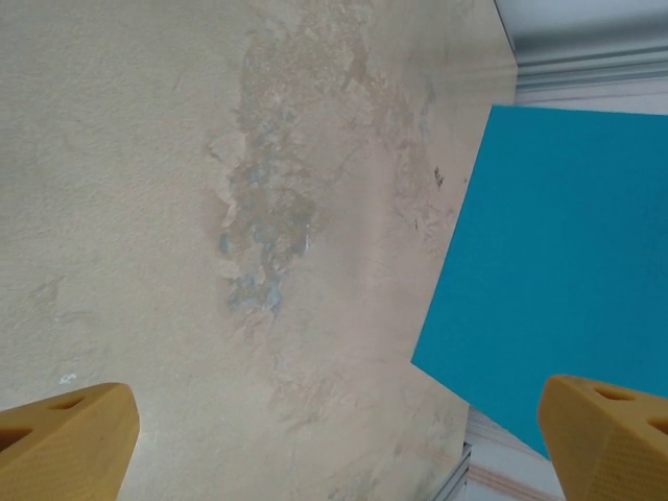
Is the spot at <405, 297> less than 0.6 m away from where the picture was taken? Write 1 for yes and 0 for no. 1
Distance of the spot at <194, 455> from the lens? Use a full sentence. The camera sees the spot at <194, 455> at a depth of 0.211 m.
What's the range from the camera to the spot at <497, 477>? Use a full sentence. The estimated depth of the spot at <497, 477> from the camera is 0.750 m.
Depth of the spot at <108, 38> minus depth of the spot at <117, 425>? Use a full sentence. The additional distance from the camera to the spot at <108, 38>, beyond the spot at <117, 425>, is 0.064 m.
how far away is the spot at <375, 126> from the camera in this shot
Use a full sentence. Seen from the camera, the spot at <375, 126> lies at a depth of 0.325 m.
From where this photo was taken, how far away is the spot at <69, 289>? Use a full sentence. The spot at <69, 289> appears at a camera distance of 0.151 m.
